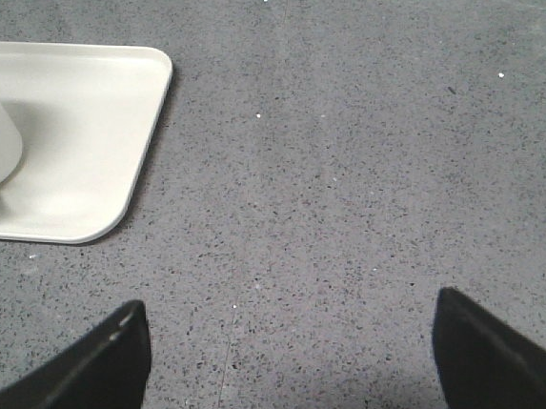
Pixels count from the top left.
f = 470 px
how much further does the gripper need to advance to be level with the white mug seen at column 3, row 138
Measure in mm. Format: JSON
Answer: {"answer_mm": 259}
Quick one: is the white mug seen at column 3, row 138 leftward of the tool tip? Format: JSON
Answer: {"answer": true}
